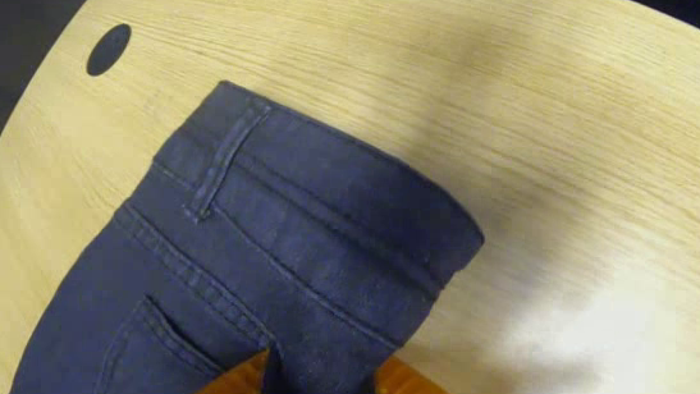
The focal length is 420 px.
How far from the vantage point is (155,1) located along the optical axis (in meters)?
0.290

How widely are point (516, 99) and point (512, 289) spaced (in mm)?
93

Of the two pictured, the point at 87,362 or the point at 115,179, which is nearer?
the point at 87,362

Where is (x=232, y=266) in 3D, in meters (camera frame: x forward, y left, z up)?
(0.167, 0.049, -0.034)

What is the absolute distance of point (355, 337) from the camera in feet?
0.460

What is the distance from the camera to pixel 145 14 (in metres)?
0.288

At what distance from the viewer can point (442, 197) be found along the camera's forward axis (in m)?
0.160

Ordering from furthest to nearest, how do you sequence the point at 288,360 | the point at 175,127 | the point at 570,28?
1. the point at 175,127
2. the point at 570,28
3. the point at 288,360

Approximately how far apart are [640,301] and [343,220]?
0.128m

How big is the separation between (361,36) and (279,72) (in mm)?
50

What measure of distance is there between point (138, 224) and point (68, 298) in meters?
0.082

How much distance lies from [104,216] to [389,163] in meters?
0.185

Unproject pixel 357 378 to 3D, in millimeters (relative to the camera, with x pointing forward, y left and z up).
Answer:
(133, -4, -72)

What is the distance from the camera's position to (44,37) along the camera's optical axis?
330 mm

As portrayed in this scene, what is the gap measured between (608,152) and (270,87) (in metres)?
0.172

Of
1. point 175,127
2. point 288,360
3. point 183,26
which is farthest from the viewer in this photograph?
point 183,26

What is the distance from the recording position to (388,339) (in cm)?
13.9

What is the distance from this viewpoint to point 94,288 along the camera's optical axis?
19.5 cm

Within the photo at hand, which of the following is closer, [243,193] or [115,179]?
[243,193]

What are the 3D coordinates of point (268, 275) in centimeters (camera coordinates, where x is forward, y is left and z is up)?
(15.9, 3.2, -3.6)

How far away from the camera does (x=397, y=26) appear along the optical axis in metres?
0.200

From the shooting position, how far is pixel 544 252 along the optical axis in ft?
0.483
